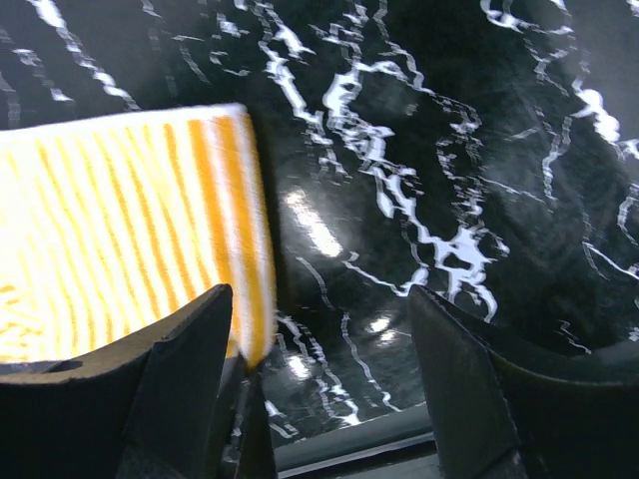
Query: Estimate the distance that separates pixel (434, 347) and the striped towel at (110, 219). A rough figure will do. Reply in plain English.
Result: Pixel (434, 347) and the striped towel at (110, 219) sit about 9 in from each other.
Query: Is pixel (498, 441) or is the striped towel at (110, 219) the farther one from the camera? Reply in plain English.
Result: Depth comparison of pixel (498, 441) and the striped towel at (110, 219): the farther is the striped towel at (110, 219).
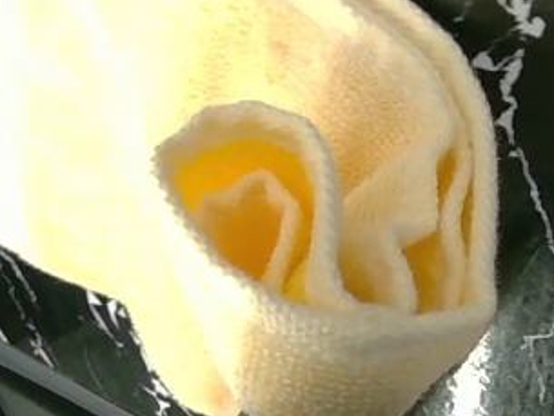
Query: Estimate the distance that separates pixel (358, 260) and pixel (471, 195). A rough figure will do. Reply in plain English.
Result: Pixel (358, 260) and pixel (471, 195) sit about 1 in from each other.
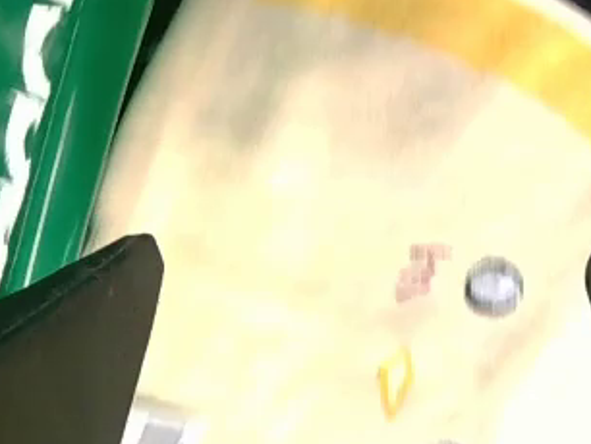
Query: Estimate the distance that separates pixel (342, 435) and the cloth at (400, 153). A rough figure will do. Reply in plain English.
Result: Pixel (342, 435) and the cloth at (400, 153) sit about 4 in from each other.
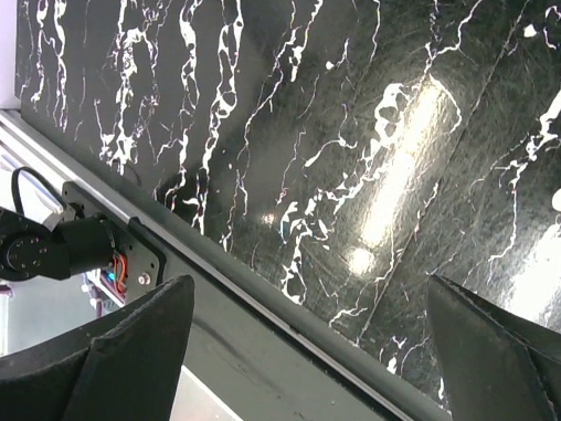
Query: Estimate the distance that separates pixel (525, 276) and the metal rail at (287, 401). A rough figure will do. Reply in plain English.
Result: Pixel (525, 276) and the metal rail at (287, 401) sit about 10 in from each other.
